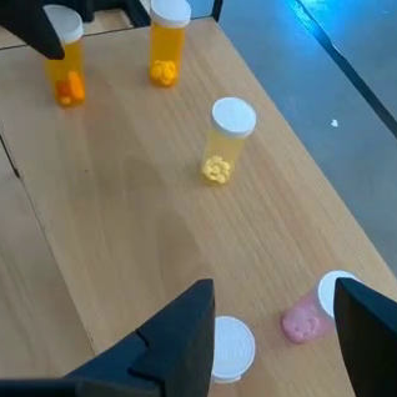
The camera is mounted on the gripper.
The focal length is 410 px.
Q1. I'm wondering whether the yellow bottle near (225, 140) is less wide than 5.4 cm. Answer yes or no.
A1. yes

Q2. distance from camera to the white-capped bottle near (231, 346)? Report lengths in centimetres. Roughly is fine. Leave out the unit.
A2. 17

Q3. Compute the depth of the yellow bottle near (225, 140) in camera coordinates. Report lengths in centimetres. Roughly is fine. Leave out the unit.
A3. 24

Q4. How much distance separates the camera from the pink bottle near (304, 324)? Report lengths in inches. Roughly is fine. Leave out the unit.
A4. 9

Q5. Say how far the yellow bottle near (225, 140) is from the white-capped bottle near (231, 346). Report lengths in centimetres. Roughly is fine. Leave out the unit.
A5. 12

